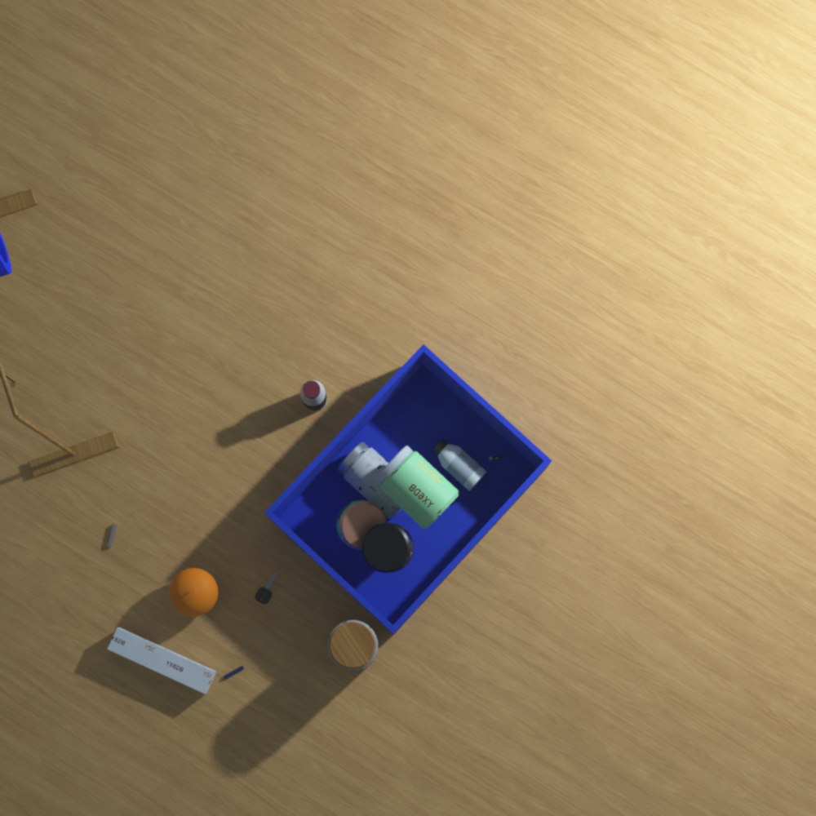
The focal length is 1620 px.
### Please report the distance between the lens and the jar seen at [416, 487].
Options: 2.7 m | 11.6 m | 5.6 m | 1.3 m
2.7 m

### Need depth of the box seen at [161, 660] from the camera.
Options: 1.3 m | 2.8 m | 0.6 m
2.8 m

### How far from the camera would you say the point at [640, 22] is?
Options: 6.0 m | 11.8 m | 3.0 m
3.0 m

### If I'm looking through this camera, how far away is the can seen at [388, 547]?
Options: 2.8 m | 6.9 m | 4.3 m | 1.7 m
2.8 m

### Tell me the distance from the viewpoint to the point at [353, 535].
Options: 5.8 m | 4.0 m | 2.8 m
2.8 m

### The point at [269, 593] is how far from the camera?
Options: 28.7 m | 13.3 m | 6.2 m | 2.9 m
2.9 m

